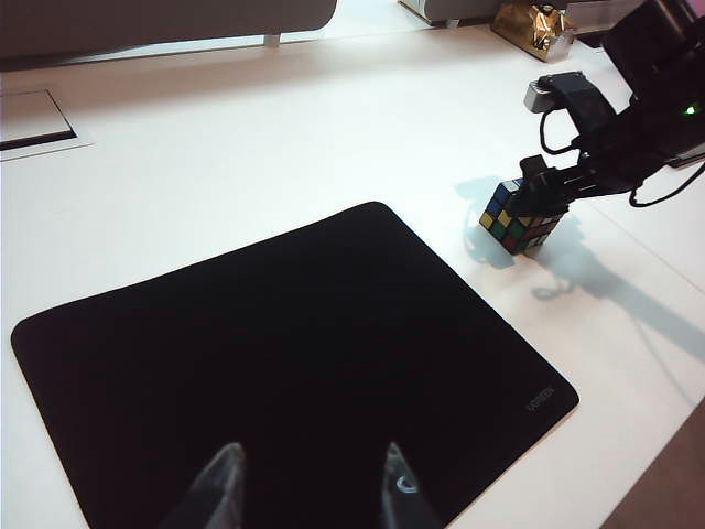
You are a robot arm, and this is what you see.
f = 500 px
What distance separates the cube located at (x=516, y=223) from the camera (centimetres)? The camera is 53.9 cm from the cube located at (x=516, y=223).
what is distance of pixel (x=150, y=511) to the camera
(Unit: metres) I'd say 0.306 m.
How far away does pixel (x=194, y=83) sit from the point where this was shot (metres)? It's roughly 0.639 m from the lens.
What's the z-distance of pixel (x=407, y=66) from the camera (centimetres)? Its depth is about 82.0 cm.
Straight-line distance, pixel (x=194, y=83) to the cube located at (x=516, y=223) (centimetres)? Estimated: 43.4 cm.
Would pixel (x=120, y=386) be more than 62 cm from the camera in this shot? no
